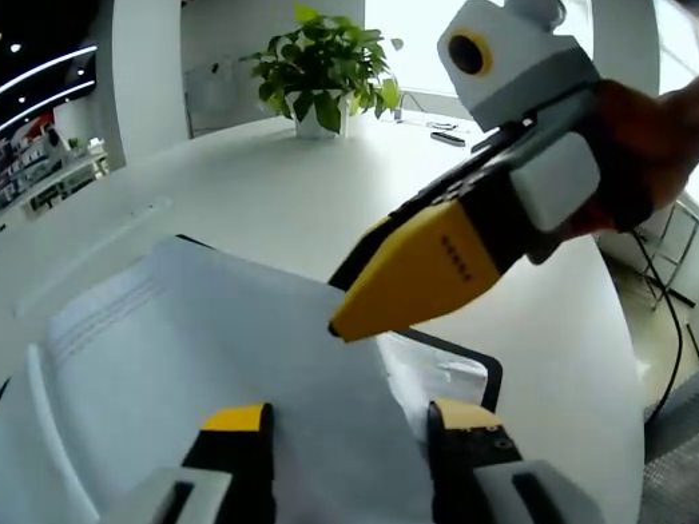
the spot at pixel [326, 231] vs the spot at pixel [218, 104] farther - the spot at pixel [218, 104]
the spot at pixel [305, 246] camera depth - 245 millimeters
far object the spot at pixel [159, 177] vs the spot at pixel [197, 209] - the spot at pixel [159, 177]
